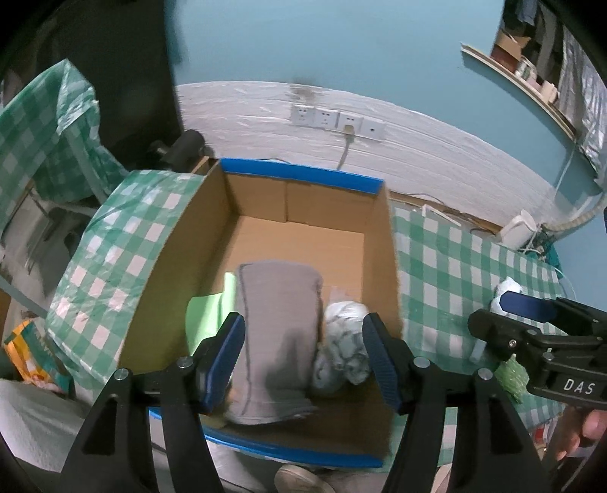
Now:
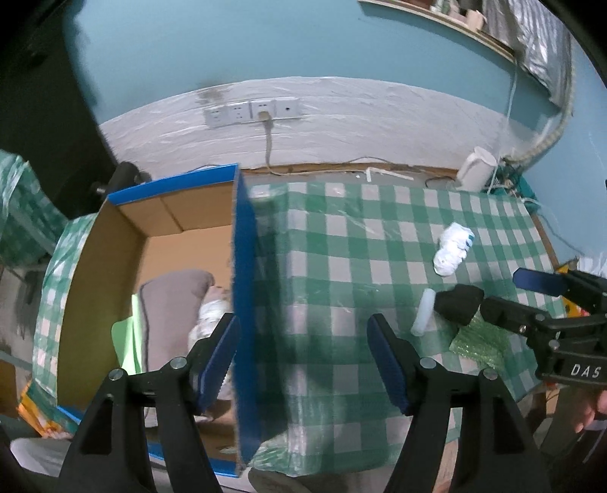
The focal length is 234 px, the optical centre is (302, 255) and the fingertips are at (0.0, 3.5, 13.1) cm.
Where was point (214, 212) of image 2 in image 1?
[333, 214]
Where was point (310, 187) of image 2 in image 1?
[412, 217]
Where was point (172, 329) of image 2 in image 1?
[285, 319]
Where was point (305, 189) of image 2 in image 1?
[409, 218]
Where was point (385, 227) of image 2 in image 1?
[462, 268]
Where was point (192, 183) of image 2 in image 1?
[323, 180]
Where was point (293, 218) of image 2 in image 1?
[400, 241]
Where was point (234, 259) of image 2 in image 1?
[397, 270]
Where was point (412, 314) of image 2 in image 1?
[472, 344]
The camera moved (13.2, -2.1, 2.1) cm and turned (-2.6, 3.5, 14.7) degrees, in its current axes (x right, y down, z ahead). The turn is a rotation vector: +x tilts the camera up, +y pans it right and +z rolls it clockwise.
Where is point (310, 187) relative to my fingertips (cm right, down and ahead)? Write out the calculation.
Match in image 1: (412, 217)
Lens distortion: too large to triangulate
Depth by eye ≈ 35.8 cm
Right of the camera ≈ 1.3 cm
Down from the camera ≈ -10.8 cm
From the fingertips = (right, down, depth) - fingertips = (1.3, -10.8, 35.8) - (0.0, 3.5, 13.1) = (1.3, -14.3, 22.7) cm
Is that point where the fingertips would close? no
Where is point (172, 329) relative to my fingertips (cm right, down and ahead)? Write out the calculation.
Match in image 1: (285, 319)
Lens distortion: too large to triangulate
Depth by eye ≈ 22.1 cm
Right of the camera ≈ -14.4 cm
Down from the camera ≈ 8.2 cm
From the fingertips = (right, down, depth) - fingertips = (-14.4, 8.2, 22.1) - (0.0, 3.5, 13.1) = (-14.4, 4.7, 9.0) cm
Is that point where the fingertips would close? no
